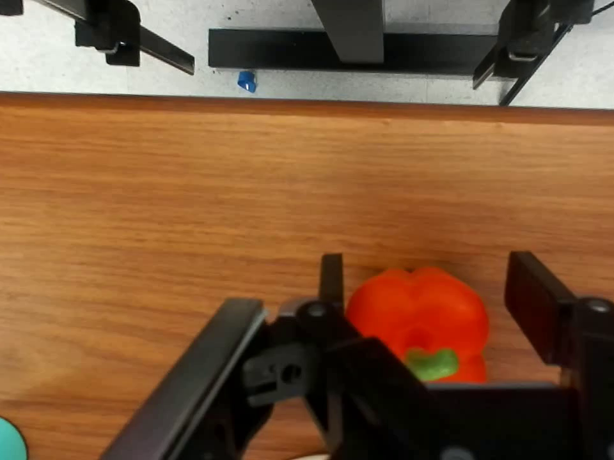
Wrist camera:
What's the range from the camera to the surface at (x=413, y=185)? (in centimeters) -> Approximately 19.2 cm
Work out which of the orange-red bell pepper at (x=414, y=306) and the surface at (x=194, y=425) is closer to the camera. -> The surface at (x=194, y=425)
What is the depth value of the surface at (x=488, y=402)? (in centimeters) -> Approximately 8.9 cm
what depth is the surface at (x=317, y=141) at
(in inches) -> Approximately 7.8 in
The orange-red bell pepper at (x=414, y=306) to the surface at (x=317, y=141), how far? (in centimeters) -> Approximately 8.6 cm
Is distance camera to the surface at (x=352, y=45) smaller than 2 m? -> Yep
